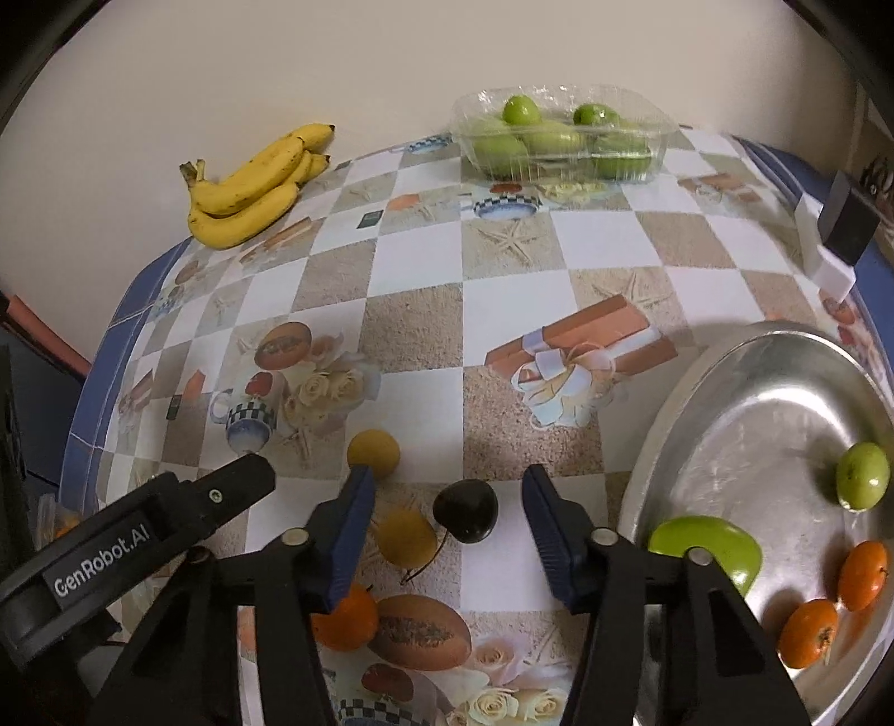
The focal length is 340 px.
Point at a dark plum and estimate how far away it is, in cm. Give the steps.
Location: (466, 509)
Edges: (446, 531), (491, 487)
Apparent size = √((491 - 446)² + (531 - 487)²) = 63 px
True size ≈ 2.7 cm
Depth = focal length · true size / apparent size = 340 · 2.7 / 63 = 14.6 cm
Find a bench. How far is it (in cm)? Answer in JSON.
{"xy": [503, 313], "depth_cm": 19.3}
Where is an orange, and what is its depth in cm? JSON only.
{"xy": [343, 617], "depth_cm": 11.6}
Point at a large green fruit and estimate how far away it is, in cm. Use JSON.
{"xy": [717, 534], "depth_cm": 9.1}
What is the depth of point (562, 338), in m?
0.177
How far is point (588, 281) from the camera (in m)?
0.189
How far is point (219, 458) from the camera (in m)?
0.202
